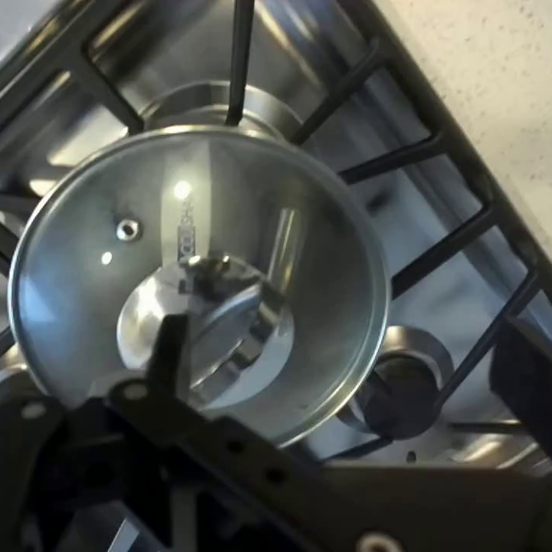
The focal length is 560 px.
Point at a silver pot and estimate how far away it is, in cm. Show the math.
Position in the image: (202, 223)
Opposite edges: (19, 243), (386, 310)
Apparent size = √((386 - 19)² + (310 - 243)²) = 373 px
True size ≈ 16.4 cm
Depth = focal length · true size / apparent size = 560 · 16.4 / 373 = 24.6 cm
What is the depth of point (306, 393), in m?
0.273
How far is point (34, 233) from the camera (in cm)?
23.3
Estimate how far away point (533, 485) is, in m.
0.094
